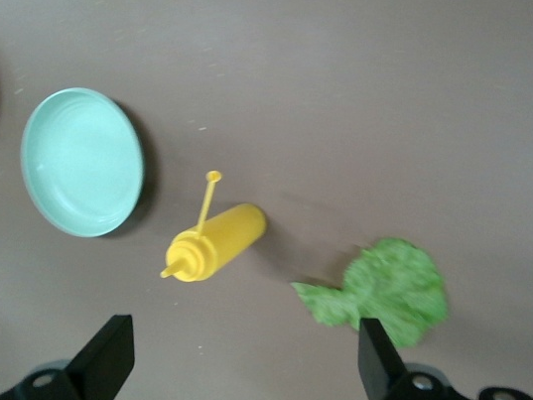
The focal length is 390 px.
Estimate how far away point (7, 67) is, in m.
0.562
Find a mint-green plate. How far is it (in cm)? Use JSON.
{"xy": [81, 155], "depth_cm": 53.5}
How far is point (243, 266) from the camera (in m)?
0.487
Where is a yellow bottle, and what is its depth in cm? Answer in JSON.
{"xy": [203, 248], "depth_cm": 33.9}
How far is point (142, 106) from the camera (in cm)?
50.0
